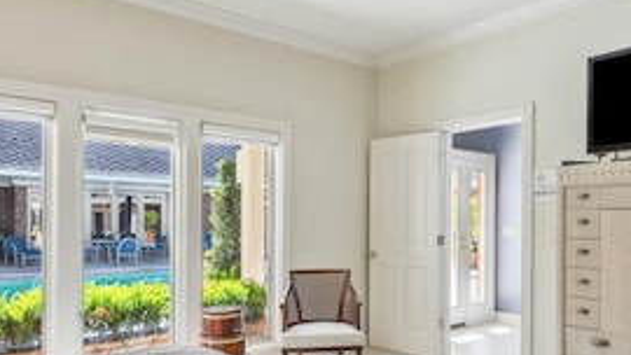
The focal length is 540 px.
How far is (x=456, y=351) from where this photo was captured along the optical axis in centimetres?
495

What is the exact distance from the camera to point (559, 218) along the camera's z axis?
3166 millimetres

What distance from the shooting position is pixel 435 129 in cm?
481

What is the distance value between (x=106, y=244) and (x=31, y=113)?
98 cm

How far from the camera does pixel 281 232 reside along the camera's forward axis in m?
4.68

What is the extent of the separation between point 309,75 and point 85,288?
2.55m

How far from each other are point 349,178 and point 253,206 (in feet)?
3.25

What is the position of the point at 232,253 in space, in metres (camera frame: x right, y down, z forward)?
(-0.66, 0.66, 4.56)

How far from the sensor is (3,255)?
368 centimetres

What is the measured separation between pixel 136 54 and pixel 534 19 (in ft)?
9.75

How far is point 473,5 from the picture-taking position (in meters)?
4.18

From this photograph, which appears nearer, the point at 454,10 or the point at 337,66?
the point at 454,10

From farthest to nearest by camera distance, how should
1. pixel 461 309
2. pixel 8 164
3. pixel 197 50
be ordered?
pixel 461 309 → pixel 197 50 → pixel 8 164

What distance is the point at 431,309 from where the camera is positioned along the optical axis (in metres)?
4.65

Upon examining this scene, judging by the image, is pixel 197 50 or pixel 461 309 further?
pixel 461 309

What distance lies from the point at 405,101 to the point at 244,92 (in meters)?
1.54

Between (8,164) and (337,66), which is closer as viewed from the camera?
(8,164)

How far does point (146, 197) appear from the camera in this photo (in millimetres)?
4213

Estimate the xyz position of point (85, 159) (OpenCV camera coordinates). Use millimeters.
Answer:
(-1559, -96, 3946)

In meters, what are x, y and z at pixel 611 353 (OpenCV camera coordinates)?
(1.69, 1.01, 2.83)

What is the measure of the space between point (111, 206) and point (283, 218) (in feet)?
4.50

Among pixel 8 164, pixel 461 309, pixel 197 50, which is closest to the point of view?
pixel 8 164

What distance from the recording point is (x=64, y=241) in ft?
12.4
